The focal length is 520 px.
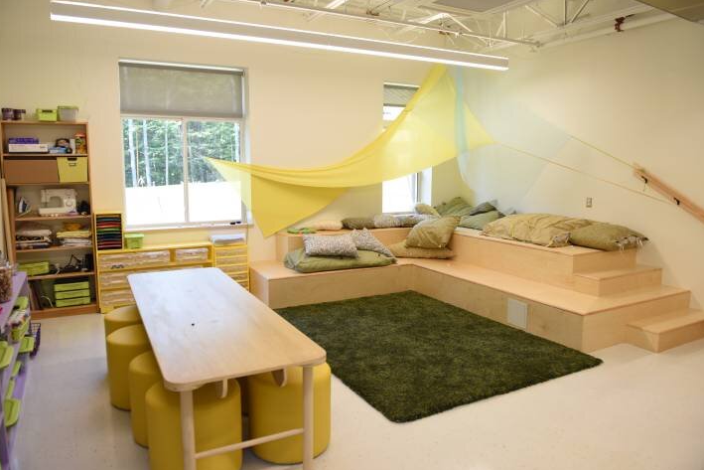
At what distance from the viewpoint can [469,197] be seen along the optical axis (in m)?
7.13

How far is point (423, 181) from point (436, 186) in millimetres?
202

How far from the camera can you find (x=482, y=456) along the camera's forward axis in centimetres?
263

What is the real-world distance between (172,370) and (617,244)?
412cm

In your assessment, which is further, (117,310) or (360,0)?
(360,0)

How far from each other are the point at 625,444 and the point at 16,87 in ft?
18.1

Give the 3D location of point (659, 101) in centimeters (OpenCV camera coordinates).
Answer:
(285, -123, 480)

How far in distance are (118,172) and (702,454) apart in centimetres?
519

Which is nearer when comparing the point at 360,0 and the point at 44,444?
the point at 44,444

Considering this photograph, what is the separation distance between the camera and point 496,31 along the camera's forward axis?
6.39 meters

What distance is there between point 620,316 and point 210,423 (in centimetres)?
336

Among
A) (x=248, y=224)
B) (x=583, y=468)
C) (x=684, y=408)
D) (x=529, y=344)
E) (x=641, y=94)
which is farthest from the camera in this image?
(x=248, y=224)

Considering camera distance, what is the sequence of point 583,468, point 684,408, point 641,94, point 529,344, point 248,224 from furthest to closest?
point 248,224 > point 641,94 > point 529,344 > point 684,408 > point 583,468

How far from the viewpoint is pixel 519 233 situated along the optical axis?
5.32 meters

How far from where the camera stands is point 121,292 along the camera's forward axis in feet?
16.7

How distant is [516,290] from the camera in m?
4.60

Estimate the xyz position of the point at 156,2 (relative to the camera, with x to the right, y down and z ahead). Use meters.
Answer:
(-1.93, -2.30, 5.09)

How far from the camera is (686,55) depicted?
457 centimetres

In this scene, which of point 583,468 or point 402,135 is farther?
point 402,135

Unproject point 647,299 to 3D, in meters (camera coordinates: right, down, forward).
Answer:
(2.47, 0.54, 4.34)

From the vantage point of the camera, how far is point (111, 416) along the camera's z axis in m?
3.02

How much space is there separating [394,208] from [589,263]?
2.97 meters

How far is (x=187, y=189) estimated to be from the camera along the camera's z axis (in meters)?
5.74
